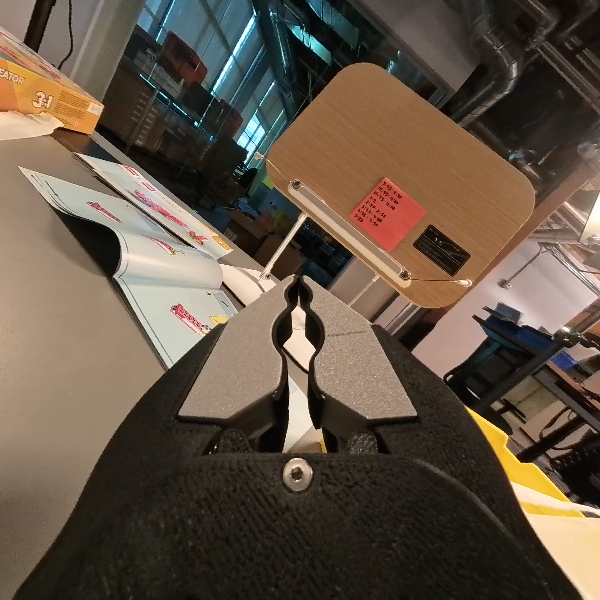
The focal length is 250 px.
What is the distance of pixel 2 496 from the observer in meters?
0.092

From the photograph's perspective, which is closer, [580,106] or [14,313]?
[14,313]

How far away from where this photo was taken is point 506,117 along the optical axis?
2.693m

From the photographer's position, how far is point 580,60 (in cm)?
192.7

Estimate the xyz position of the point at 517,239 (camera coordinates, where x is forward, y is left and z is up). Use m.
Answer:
(2.442, -2.108, 0.587)

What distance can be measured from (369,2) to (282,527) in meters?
3.282

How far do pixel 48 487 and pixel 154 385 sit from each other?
0.082m

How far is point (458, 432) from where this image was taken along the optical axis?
0.061 meters

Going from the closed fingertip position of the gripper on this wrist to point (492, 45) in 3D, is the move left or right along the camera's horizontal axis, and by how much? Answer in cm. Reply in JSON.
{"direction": "right", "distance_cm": 146.5}

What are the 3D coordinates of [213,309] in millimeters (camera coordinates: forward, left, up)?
(279, 96, -11)

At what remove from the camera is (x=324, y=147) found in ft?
1.190

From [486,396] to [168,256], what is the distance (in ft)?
2.527

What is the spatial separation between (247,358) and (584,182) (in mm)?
3548

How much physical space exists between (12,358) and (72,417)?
43 mm

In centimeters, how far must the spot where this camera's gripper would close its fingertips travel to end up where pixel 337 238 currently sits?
21.5

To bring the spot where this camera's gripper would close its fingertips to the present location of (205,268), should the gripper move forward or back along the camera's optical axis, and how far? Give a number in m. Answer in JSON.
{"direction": "forward", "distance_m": 0.145}

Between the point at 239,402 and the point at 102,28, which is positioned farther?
the point at 102,28

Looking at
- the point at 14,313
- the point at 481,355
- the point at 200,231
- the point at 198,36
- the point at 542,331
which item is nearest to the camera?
the point at 14,313

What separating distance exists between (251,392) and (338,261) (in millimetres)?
4404

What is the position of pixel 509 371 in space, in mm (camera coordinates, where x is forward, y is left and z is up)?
(2010, -1676, -568)

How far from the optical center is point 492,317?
2.182m

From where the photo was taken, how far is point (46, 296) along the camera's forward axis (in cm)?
16.4

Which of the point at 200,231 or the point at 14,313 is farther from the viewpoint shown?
the point at 200,231

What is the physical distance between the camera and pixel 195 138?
3802 mm

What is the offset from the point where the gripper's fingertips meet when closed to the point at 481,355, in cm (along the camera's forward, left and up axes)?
(203.4, -157.4, -49.8)

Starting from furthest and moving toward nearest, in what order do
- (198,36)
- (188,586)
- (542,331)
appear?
(198,36) > (542,331) > (188,586)

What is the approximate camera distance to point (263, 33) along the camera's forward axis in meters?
4.584
